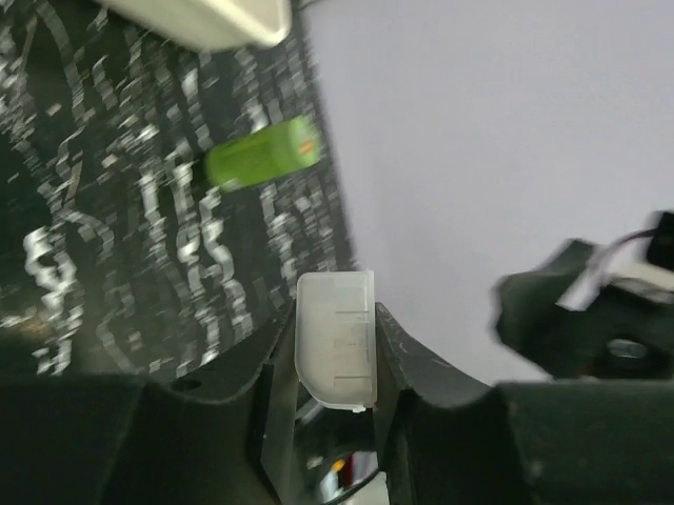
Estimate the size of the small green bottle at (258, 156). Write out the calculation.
Real span: about 12.3 cm
Endpoints: (206, 174), (318, 136)
Span in pixels = sqrt((318 - 206)^2 + (174 - 136)^2) = 118 px
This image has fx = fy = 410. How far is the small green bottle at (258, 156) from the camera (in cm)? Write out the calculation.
Distance from the camera = focal length * real span / span in pixels = 410 * 12.3 / 118 = 42.7 cm
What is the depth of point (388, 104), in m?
0.799
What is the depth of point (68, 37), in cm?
30.6
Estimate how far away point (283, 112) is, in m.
0.619
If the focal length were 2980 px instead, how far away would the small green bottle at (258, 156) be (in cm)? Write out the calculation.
Distance from the camera = focal length * real span / span in pixels = 2980 * 12.3 / 118 = 310.6 cm
